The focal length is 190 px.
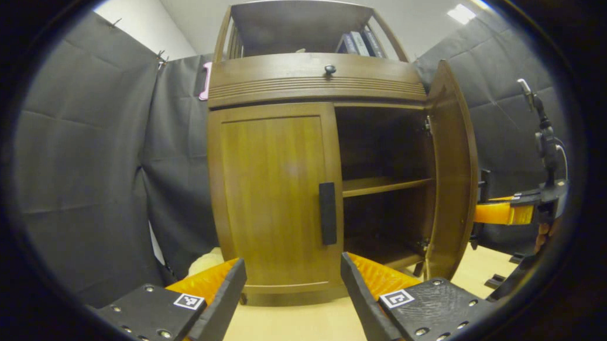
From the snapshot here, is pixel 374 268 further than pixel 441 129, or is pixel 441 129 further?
pixel 441 129

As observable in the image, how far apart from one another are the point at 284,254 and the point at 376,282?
1.002ft

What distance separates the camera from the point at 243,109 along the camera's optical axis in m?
0.356

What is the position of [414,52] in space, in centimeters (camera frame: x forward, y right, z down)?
(58.5, 52.8, -60.7)

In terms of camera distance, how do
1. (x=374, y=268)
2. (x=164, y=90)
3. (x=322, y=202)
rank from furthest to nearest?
(x=164, y=90) → (x=322, y=202) → (x=374, y=268)

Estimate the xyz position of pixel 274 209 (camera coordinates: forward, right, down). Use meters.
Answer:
(0.367, -0.058, 0.089)

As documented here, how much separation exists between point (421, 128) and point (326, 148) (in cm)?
33.5

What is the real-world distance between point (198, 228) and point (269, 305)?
631 mm

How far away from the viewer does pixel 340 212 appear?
371 millimetres

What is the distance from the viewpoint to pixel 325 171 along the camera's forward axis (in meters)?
0.369

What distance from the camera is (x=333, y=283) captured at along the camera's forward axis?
369mm

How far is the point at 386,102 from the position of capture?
40.8 centimetres

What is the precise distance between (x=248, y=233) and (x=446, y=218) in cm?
47.5

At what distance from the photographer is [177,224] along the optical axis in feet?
2.628

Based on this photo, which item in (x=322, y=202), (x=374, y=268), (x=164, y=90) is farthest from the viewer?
(x=164, y=90)

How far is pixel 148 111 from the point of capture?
737mm

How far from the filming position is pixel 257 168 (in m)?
0.363

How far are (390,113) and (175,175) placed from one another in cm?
99.2

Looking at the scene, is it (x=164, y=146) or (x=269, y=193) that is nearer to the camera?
(x=269, y=193)

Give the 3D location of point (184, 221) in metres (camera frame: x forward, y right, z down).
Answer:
(0.816, -0.623, 0.318)

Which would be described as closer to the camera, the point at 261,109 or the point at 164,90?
the point at 261,109

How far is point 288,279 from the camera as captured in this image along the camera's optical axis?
0.367m

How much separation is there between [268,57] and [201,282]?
480 millimetres
